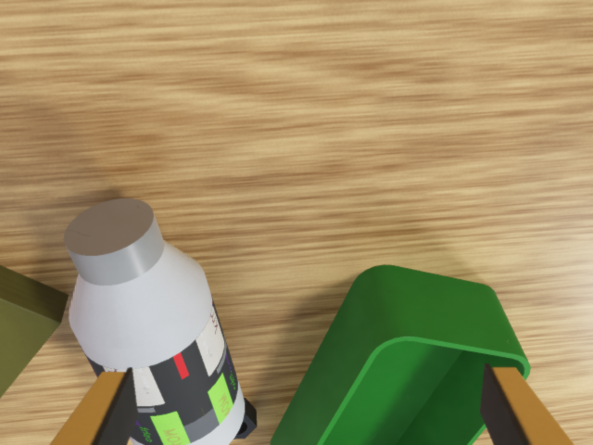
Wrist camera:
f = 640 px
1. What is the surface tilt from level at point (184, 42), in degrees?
0
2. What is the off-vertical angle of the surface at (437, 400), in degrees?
0
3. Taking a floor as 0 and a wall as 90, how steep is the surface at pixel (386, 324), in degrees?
90
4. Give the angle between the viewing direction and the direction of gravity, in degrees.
38
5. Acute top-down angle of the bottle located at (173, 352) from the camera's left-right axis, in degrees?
82
